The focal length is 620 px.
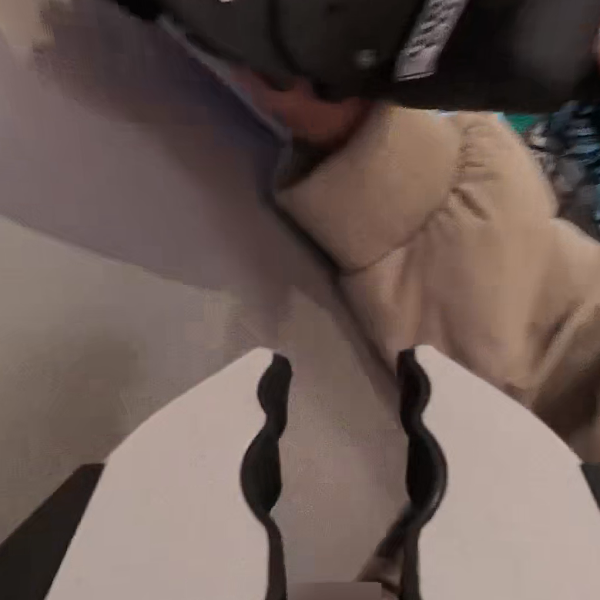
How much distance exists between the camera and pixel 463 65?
7.46 inches

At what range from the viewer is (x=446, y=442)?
9.4 cm

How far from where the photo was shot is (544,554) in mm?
71

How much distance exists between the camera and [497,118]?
0.342 meters

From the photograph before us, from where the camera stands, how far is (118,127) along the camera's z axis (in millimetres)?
275

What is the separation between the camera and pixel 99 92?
0.277 meters

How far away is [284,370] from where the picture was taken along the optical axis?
11.9cm
